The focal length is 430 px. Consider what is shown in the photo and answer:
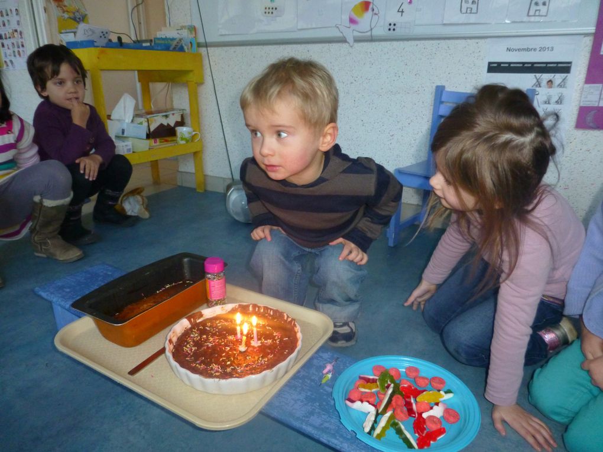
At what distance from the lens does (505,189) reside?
807 mm

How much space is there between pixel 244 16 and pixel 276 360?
1925mm

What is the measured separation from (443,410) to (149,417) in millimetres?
612

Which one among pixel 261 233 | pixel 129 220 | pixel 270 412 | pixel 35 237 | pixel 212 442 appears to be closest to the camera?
pixel 270 412

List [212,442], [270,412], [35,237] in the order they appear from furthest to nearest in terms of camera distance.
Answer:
[35,237], [212,442], [270,412]

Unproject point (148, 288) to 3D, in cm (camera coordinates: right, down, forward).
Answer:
(-32, 13, 91)

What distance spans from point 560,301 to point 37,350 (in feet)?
4.37

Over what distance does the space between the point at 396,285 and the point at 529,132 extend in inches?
31.8

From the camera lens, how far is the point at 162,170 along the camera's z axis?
312 centimetres

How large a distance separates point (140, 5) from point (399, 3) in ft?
7.99

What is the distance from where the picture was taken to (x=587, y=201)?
1.62 m

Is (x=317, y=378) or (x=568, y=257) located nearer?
(x=317, y=378)

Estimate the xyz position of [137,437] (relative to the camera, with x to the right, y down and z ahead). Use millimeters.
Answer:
(-335, 432, 880)

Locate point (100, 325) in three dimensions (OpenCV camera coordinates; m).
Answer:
(-0.36, 0.18, 0.77)

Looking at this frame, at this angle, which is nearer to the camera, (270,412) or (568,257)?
(270,412)

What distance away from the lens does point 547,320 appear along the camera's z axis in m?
1.05

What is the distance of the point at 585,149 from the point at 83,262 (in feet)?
6.27

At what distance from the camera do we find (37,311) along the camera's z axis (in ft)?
4.28

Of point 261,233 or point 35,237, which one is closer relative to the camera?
point 261,233

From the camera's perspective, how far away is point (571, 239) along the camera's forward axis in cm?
96

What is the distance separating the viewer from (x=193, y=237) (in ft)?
6.14

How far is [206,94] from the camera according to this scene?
96.0 inches

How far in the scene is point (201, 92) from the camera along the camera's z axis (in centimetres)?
246
